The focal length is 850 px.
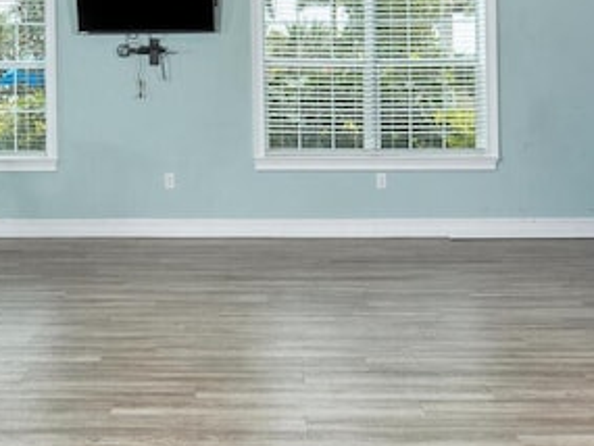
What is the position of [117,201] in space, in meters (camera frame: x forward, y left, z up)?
(6.63, 1.43, 0.17)

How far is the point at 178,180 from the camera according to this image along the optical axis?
21.9 ft

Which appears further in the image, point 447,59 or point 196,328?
point 447,59

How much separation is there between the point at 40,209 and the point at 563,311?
392 centimetres

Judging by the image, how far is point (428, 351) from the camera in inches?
156

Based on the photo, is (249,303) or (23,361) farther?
(249,303)

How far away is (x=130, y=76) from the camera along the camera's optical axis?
6523 millimetres

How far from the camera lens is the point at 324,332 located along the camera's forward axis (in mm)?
4214

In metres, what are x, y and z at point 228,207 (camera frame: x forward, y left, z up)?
(6.75, 0.56, 0.13)

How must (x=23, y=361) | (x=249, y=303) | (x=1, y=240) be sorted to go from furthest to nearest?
(x=1, y=240), (x=249, y=303), (x=23, y=361)

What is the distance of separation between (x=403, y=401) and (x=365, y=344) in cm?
73

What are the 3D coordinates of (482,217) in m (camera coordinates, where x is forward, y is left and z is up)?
(6.94, -1.44, 0.06)

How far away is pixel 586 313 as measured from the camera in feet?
15.4

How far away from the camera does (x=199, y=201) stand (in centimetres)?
672

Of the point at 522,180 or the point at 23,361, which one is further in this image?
the point at 522,180

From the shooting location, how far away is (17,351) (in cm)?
375

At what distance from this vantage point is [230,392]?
10.9ft

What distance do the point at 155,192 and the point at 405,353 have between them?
328 cm

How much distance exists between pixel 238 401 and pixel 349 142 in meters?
3.86

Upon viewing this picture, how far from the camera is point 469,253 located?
20.7 feet

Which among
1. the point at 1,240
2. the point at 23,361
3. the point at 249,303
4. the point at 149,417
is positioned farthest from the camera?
the point at 1,240

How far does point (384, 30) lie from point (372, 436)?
4.42 meters

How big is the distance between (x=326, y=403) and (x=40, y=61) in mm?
4294
